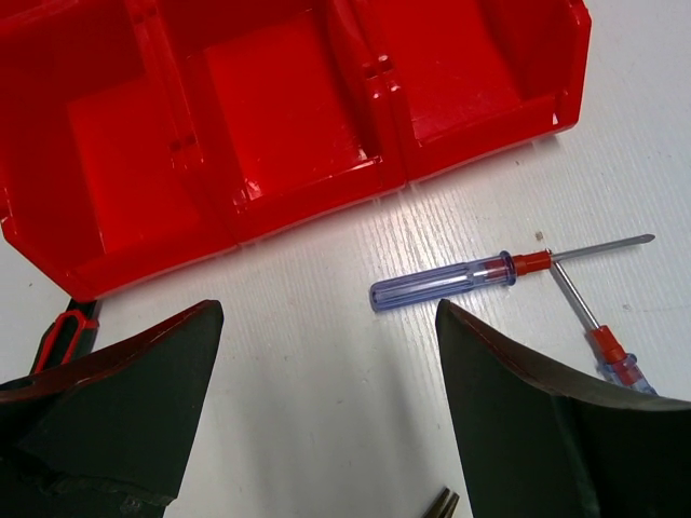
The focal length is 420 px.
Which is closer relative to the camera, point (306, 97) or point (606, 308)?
point (606, 308)

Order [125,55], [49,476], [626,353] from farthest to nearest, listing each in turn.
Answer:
[125,55] → [626,353] → [49,476]

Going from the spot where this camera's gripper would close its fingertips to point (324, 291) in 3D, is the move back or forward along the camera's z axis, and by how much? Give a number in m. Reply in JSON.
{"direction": "forward", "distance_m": 0.154}

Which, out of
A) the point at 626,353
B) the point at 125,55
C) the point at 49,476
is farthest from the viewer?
the point at 125,55

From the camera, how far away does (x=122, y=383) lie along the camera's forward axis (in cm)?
8.5

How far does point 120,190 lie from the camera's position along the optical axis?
0.33 metres

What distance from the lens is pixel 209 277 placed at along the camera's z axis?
12.32 inches

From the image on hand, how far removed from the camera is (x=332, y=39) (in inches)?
11.29

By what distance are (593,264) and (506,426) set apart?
0.24m

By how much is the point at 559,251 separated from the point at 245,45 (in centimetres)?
28.3

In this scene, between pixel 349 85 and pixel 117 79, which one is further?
pixel 117 79

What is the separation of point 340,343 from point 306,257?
0.07 metres

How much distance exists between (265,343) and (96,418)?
8.95 inches

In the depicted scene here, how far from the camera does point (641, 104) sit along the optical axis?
0.986ft

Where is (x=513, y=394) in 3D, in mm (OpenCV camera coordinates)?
(33, 26, 84)

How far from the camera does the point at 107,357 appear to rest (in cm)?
9.2

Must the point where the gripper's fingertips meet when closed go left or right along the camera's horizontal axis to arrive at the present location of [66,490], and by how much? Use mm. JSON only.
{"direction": "left", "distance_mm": 41}

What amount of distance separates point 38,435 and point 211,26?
319 mm

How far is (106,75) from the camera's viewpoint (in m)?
0.31

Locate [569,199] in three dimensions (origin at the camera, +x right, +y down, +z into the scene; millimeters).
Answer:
(158, -47, 296)

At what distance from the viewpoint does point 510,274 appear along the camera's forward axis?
0.28 m

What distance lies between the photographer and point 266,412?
295mm

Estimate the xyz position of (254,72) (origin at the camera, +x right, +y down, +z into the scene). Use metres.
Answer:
(-0.072, -0.151, 0.328)

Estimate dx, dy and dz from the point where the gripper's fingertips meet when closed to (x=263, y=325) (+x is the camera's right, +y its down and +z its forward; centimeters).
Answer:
(-5.2, 2.6, 15.4)

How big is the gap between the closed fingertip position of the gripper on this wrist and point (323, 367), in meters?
0.16

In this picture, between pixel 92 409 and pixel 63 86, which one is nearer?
pixel 92 409

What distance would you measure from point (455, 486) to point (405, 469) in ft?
0.11
